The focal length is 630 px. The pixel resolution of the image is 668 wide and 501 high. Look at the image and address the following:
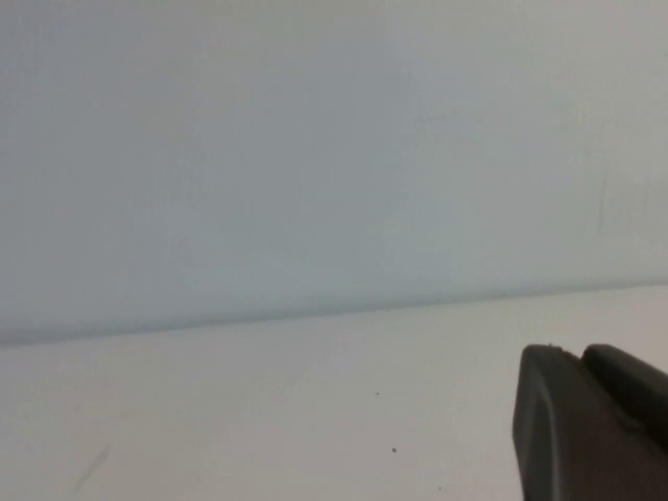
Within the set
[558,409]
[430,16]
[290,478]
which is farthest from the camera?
[430,16]

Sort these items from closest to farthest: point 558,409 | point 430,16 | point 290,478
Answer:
point 558,409, point 290,478, point 430,16

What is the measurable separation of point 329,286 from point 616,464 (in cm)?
66.1

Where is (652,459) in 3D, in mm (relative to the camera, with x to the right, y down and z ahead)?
(36, 23, 72)

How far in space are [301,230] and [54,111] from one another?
0.920ft

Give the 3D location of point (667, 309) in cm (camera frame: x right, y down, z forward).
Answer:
(32.5, 4.9, 61.3)

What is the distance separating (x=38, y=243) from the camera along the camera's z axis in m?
0.705

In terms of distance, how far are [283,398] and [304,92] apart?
12.13 inches

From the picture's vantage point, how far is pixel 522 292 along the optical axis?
0.728m

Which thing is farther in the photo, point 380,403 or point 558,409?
point 380,403

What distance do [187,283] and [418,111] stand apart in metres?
0.322

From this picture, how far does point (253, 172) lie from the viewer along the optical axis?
0.679 meters

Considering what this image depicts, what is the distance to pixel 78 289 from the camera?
72.6 centimetres

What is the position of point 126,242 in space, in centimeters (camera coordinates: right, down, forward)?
(-22.7, -1.8, 70.6)

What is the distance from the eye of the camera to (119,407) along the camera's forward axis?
22.67 inches

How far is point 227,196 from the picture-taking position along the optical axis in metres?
0.689

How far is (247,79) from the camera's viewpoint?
63.9 cm

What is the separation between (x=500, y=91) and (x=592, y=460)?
24.69 inches

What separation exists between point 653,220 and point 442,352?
11.84 inches

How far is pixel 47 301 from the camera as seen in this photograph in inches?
28.79

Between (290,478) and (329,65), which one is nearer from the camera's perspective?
(290,478)

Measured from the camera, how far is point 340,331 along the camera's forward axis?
67.7cm

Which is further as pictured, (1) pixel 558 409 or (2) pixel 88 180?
(2) pixel 88 180
